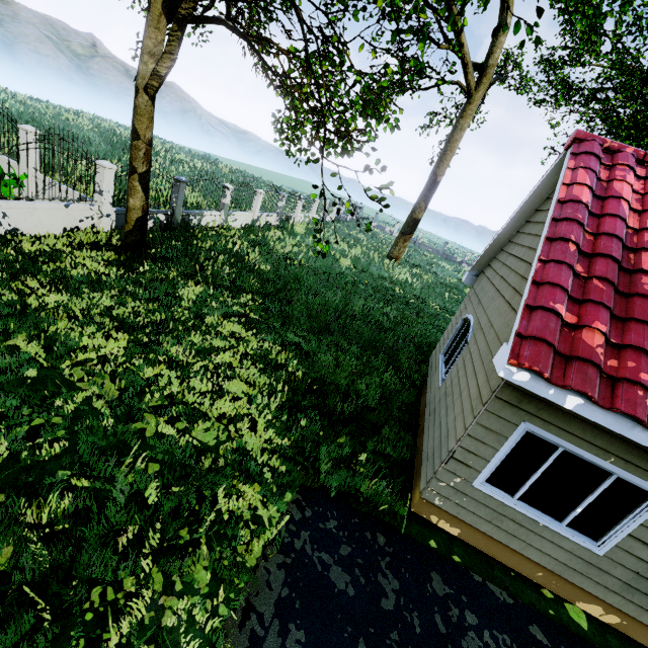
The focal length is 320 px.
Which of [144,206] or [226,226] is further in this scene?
[226,226]

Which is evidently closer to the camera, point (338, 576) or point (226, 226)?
point (338, 576)

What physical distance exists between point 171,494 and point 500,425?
4744mm

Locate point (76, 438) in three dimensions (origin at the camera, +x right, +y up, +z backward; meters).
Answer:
(-3.63, -1.69, -4.75)

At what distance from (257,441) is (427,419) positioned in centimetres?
394

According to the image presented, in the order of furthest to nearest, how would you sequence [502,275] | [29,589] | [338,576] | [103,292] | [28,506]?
[103,292] → [502,275] → [338,576] → [28,506] → [29,589]

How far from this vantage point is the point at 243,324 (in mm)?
8727

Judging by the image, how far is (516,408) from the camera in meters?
4.57

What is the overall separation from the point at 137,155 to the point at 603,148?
1040 centimetres

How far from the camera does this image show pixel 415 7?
3.87 meters

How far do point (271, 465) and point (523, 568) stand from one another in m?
4.46

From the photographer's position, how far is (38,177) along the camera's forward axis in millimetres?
11117

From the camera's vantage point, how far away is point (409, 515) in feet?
19.1

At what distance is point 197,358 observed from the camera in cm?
688

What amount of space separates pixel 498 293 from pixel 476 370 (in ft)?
6.83

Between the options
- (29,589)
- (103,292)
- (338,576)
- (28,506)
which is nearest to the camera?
(29,589)

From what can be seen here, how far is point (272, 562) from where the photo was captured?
4148 mm

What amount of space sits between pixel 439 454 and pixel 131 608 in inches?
182

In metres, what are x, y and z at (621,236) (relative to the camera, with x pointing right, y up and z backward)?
(4.28, 1.26, -4.67)

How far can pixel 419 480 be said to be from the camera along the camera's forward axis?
597 cm

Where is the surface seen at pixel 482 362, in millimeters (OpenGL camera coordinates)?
(2795, -688, -5715)

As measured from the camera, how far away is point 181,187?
13.1 metres

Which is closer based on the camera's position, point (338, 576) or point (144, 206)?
point (338, 576)
